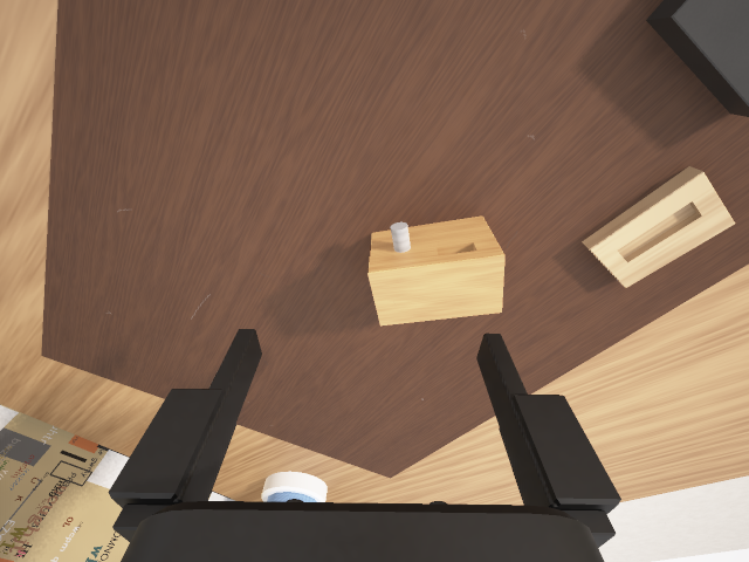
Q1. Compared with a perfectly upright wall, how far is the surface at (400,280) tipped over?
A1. 90°

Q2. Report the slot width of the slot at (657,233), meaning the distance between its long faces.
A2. 14 mm

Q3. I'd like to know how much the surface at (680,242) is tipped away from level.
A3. 0°

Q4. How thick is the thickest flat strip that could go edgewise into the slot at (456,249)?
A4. 9 mm

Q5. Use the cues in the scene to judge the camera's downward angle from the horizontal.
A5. 54°

